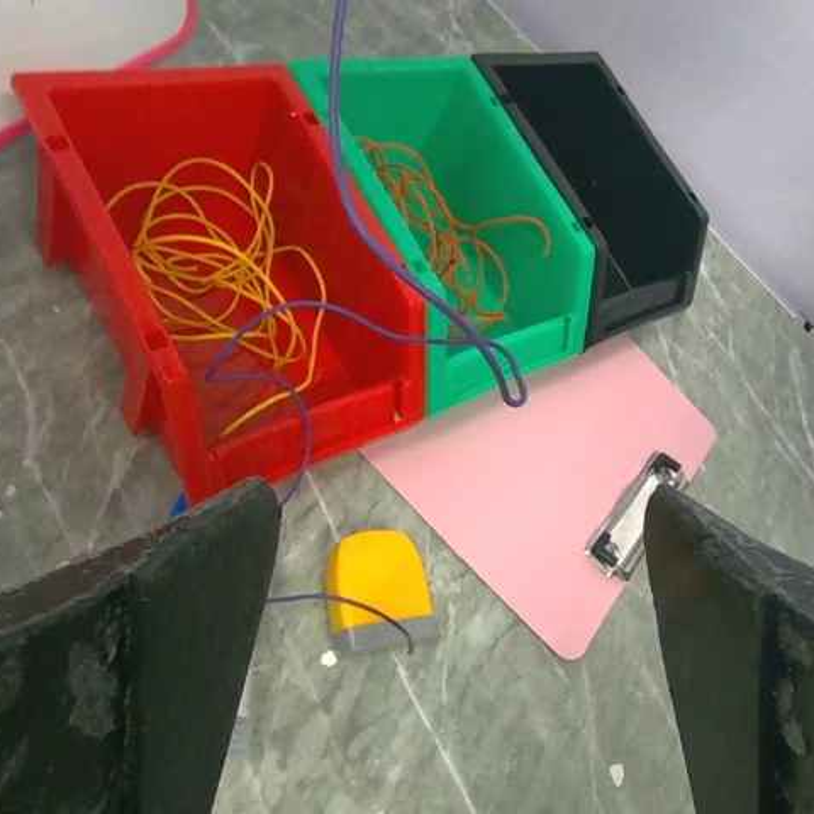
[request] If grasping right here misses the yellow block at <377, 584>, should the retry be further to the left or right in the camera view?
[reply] left
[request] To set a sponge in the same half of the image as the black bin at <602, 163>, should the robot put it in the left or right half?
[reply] right
